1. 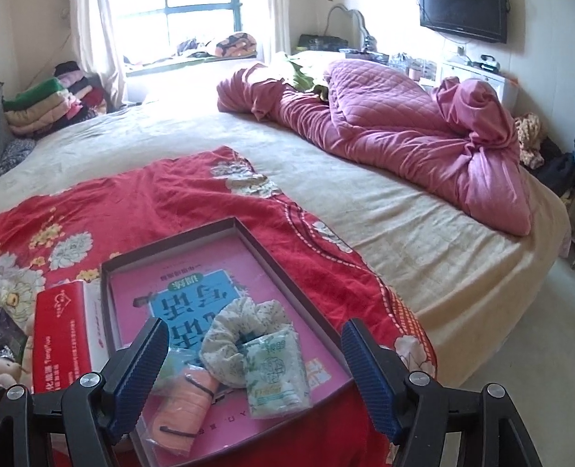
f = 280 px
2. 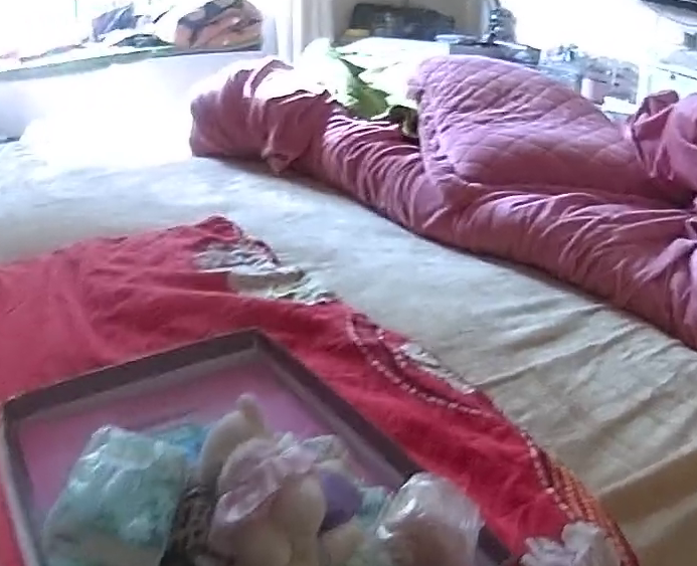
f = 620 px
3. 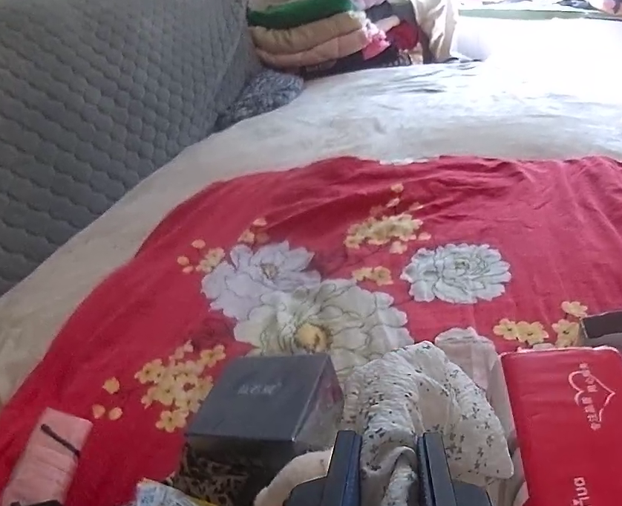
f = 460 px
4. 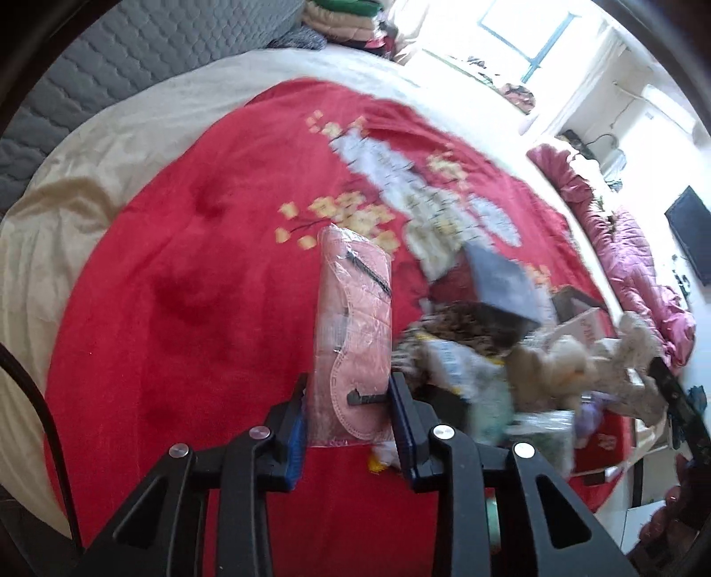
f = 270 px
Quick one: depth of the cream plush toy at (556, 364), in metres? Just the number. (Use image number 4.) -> 0.160
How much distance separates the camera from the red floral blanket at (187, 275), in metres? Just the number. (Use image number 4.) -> 0.156
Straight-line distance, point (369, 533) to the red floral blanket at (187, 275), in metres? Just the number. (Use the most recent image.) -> 0.203
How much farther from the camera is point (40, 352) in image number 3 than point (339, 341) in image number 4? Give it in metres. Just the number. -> 0.369
